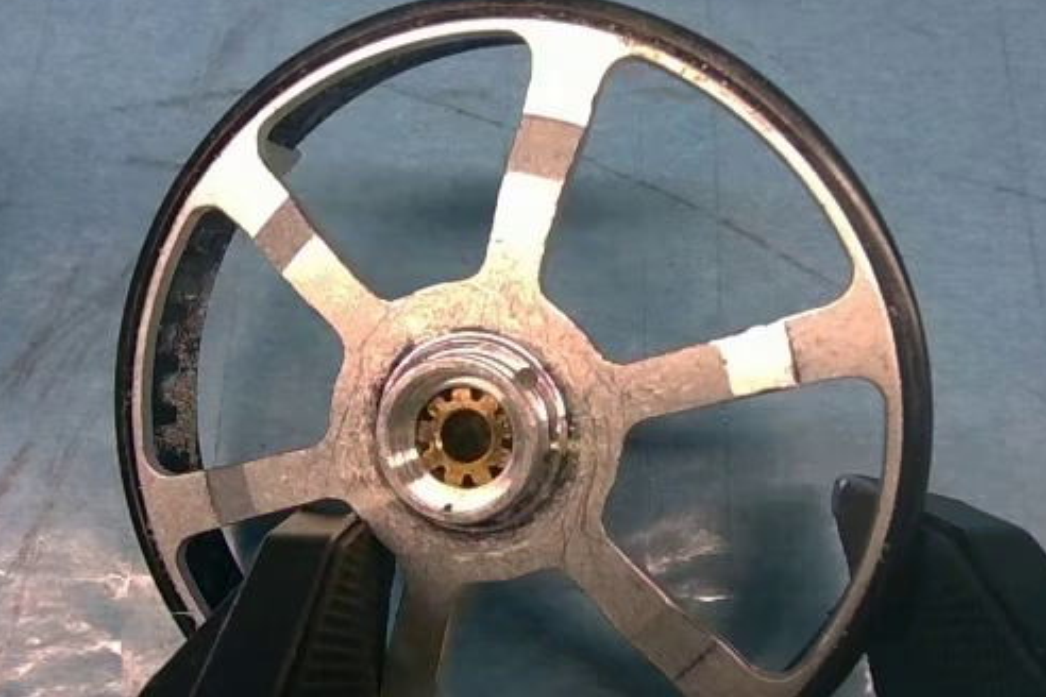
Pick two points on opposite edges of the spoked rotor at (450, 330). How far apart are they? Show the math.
True size ≈ 8.4 cm
Edges: (216, 125), (845, 677)
Size in pixels = √((845 - 216)² + (677 - 125)²) = 837 px
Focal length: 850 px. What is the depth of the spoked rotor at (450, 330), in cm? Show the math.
Distance = focal length · true size / size in pixels = 850 · 8.4 / 837 = 8.5 cm
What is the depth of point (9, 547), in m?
0.117
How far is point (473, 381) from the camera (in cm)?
8.4
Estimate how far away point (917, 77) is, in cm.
13.3
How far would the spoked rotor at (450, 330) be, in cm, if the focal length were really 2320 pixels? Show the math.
Distance = focal length · true size / size in pixels = 2320 · 8.4 / 837 = 23.3 cm
